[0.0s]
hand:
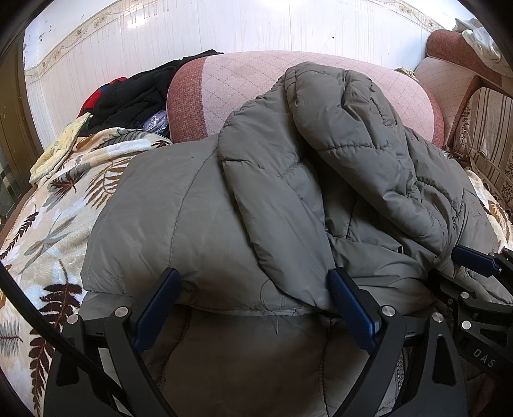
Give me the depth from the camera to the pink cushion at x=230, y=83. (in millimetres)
331 millimetres
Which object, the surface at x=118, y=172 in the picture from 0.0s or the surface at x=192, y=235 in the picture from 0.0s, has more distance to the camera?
The surface at x=118, y=172 in the picture from 0.0s
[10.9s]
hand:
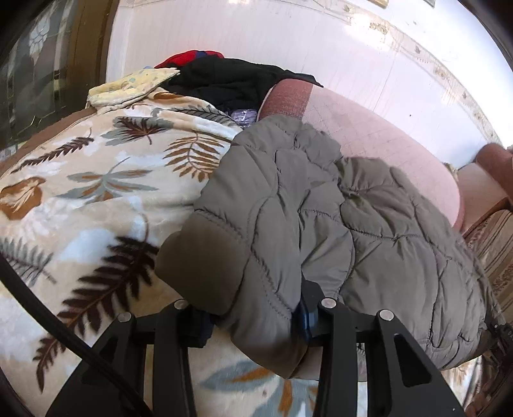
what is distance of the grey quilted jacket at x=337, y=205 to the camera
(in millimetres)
167 millimetres
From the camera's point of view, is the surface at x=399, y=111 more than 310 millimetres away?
Yes
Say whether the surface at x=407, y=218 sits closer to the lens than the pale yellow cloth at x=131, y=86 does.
Yes
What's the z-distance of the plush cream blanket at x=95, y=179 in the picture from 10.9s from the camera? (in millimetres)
233 millimetres
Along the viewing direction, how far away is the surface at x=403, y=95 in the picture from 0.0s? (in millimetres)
326 millimetres
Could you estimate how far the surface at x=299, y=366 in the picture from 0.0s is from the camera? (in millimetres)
85 millimetres
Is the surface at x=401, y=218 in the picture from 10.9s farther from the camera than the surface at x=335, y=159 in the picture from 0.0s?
Yes
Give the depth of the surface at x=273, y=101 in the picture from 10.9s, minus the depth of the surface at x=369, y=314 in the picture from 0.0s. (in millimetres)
372 millimetres
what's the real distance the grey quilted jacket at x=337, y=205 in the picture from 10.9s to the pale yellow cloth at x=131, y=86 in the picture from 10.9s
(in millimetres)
643 millimetres
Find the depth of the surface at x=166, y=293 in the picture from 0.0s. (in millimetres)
86 millimetres
